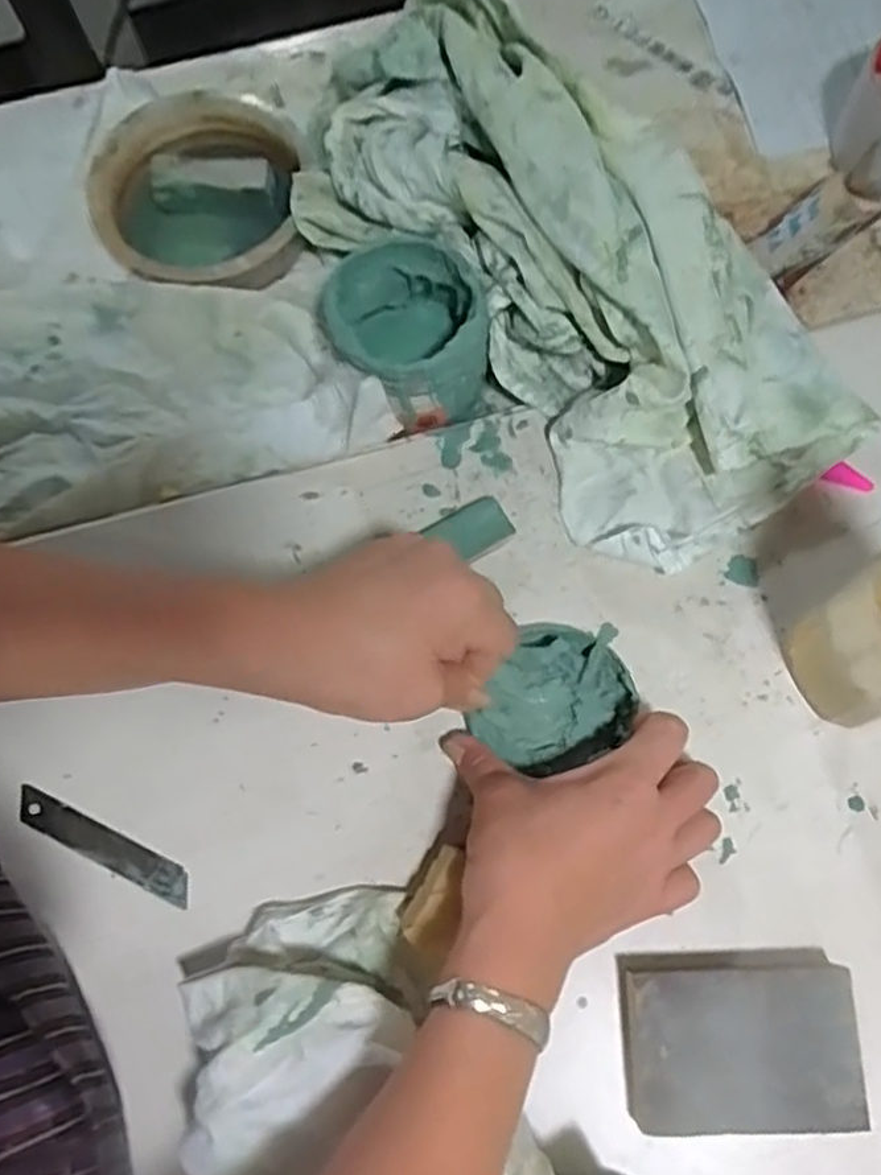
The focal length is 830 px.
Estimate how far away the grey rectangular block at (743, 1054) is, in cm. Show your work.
Edges: (622, 1045), (861, 1047)
Actual size: about 10.7 cm
Apparent size = sqrt((861 - 622)^2 + (1047 - 1045)^2) = 239 px
Depth = focal length * actual size / apparent size = 830 * 10.7 / 239 = 37.2 cm
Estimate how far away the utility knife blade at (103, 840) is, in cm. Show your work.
Edges: (20, 800), (189, 892)
Actual size: about 9.5 cm
Apparent size = sqrt((189 - 20)^2 + (892 - 800)^2) = 192 px
Depth = focal length * actual size / apparent size = 830 * 9.5 / 192 = 41.1 cm
